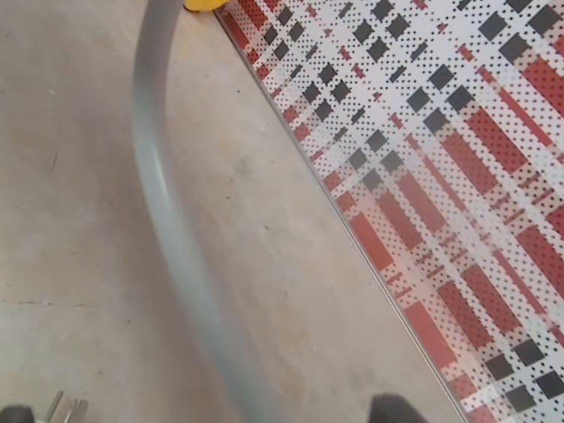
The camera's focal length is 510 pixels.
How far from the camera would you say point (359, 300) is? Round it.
0.54 m
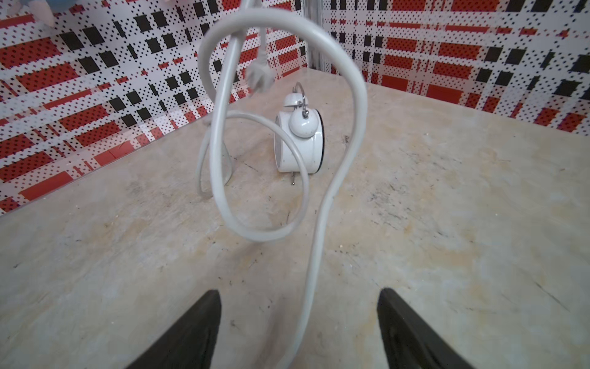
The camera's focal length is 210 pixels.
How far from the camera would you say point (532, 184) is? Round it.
0.25 m
